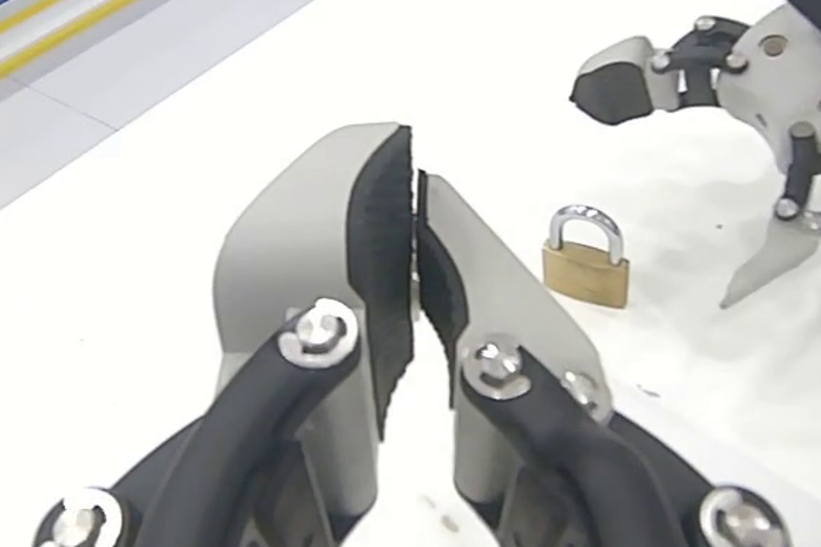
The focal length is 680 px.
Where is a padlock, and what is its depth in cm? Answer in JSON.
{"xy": [580, 272], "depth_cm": 35.0}
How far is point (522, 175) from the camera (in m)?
0.44
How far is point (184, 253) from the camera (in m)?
0.43
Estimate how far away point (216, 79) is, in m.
0.58
